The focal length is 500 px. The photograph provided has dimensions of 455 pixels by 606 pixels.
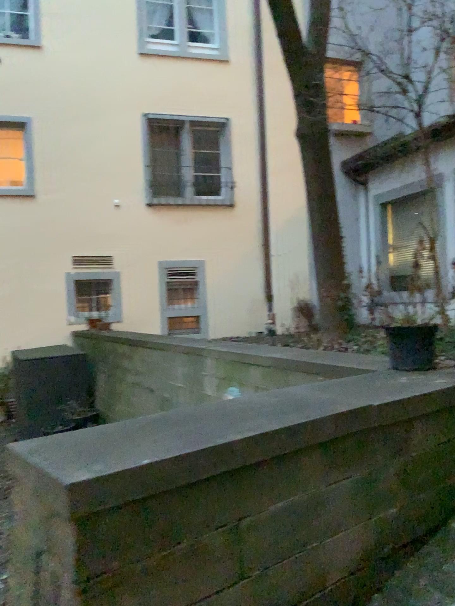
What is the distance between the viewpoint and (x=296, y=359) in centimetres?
320

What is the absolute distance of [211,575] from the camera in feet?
4.34

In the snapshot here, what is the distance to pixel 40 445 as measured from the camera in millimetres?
1337

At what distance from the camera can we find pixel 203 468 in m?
1.33

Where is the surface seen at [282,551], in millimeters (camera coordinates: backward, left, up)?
(-1490, -165, -761)

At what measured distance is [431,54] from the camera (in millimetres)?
4094

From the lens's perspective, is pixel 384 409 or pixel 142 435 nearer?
pixel 142 435

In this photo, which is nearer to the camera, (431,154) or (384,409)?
(384,409)

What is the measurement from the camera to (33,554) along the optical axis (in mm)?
1215

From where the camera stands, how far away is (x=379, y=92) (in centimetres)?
453

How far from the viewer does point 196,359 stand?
4320 millimetres

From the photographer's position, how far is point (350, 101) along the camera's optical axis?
4.52 m

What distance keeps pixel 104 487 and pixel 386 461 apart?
1111 millimetres

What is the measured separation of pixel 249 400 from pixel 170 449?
0.63 metres

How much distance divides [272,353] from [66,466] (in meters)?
2.46

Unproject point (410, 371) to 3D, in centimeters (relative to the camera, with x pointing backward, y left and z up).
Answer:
(-246, -90, -37)

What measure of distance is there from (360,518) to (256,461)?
543 millimetres

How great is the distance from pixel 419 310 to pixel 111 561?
197 centimetres

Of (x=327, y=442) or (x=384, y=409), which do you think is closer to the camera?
(x=327, y=442)

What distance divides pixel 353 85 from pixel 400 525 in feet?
12.6

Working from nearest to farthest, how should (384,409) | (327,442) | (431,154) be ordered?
(327,442), (384,409), (431,154)

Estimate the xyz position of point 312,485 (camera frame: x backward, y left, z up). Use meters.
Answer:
(-1.59, -0.27, -0.60)

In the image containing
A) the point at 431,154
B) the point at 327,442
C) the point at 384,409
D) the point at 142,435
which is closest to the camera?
the point at 142,435
